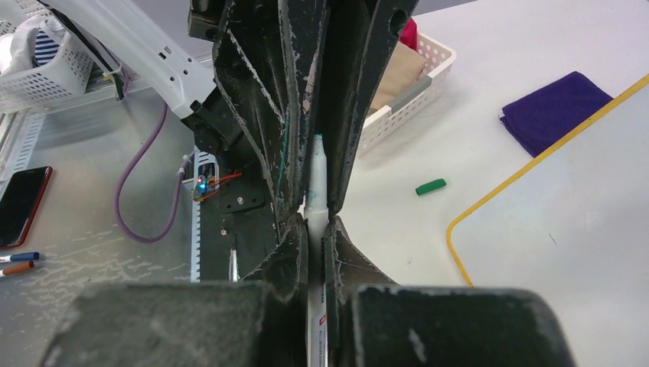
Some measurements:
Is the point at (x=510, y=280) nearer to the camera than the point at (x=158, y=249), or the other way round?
the point at (x=510, y=280)
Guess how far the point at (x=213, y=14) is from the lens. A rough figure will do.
roughly 14 centimetres
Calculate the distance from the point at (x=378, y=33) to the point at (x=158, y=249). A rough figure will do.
roughly 48 centimetres
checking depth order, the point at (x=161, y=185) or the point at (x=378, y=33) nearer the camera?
the point at (x=378, y=33)
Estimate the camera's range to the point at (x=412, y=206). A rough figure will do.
roughly 46 centimetres
